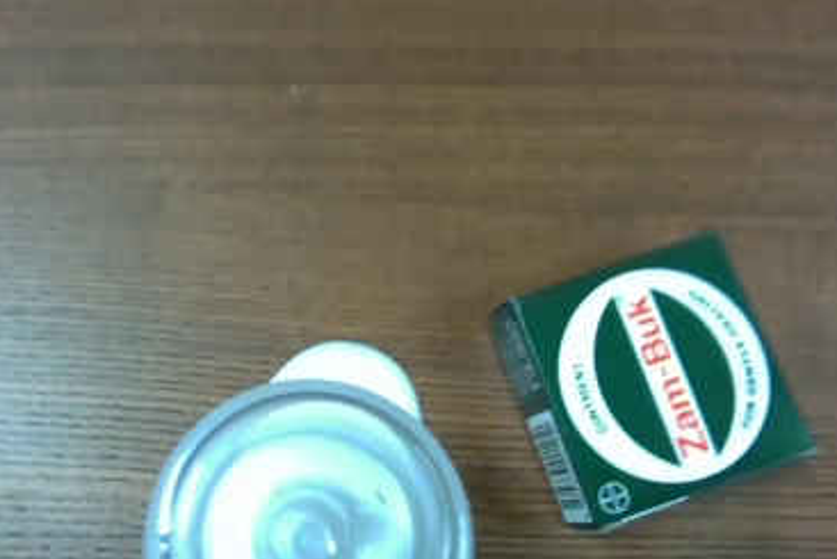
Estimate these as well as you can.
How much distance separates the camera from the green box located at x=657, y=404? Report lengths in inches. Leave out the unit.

7.4

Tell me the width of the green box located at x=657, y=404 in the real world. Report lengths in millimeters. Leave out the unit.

65

